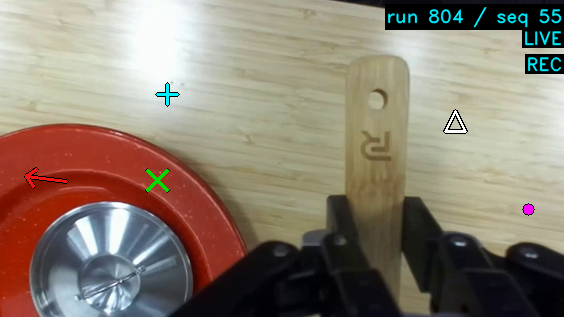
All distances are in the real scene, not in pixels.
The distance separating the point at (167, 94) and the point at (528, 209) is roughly 28 centimeters.
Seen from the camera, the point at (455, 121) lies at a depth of 30 centimeters.
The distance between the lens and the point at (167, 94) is 31 centimeters.
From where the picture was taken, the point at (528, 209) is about 30 centimeters away.
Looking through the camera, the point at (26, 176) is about 31 centimeters away.
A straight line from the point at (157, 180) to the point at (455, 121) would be 22 centimeters long.
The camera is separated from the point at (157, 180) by 30 centimeters.
